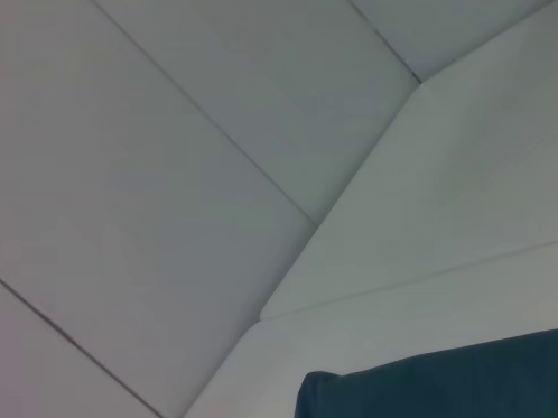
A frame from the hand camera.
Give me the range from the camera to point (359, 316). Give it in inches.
Somewhere near 29.9 in.
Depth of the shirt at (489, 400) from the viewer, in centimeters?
It's about 46.8 cm away.
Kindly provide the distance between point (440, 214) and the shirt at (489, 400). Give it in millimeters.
That's roughly 347 mm.
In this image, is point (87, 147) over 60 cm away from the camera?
Yes
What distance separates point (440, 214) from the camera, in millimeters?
It's roughly 789 mm from the lens.
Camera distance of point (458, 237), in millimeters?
Around 705 mm.
